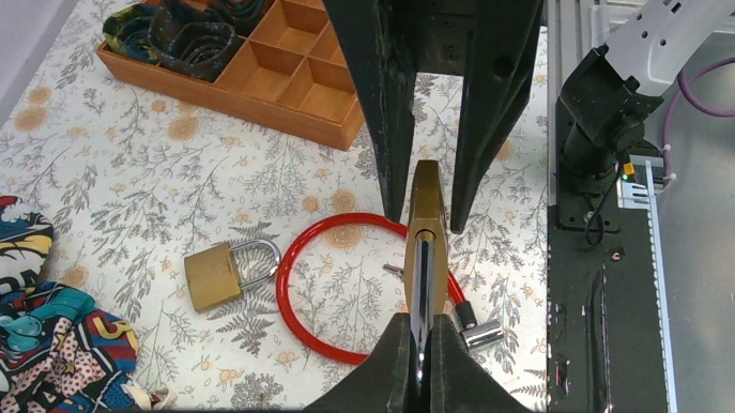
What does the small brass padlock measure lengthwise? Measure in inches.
3.9
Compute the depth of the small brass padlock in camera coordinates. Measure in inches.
19.1
